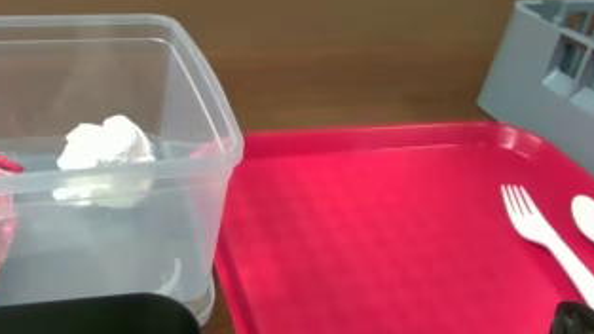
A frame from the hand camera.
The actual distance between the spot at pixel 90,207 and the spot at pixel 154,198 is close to 2.8 cm.
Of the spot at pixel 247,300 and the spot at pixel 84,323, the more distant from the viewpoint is the spot at pixel 247,300.
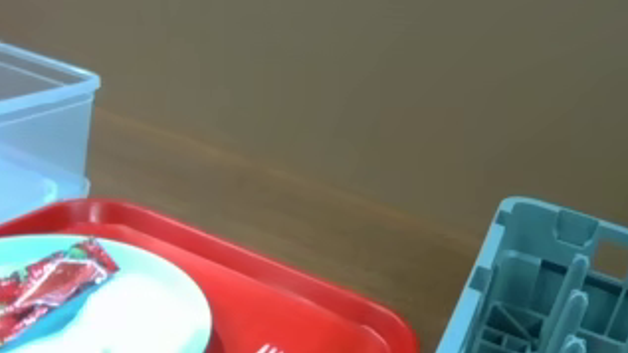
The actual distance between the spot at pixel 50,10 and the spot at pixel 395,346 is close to 56.9 cm.
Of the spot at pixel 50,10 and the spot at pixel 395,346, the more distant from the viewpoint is the spot at pixel 50,10.
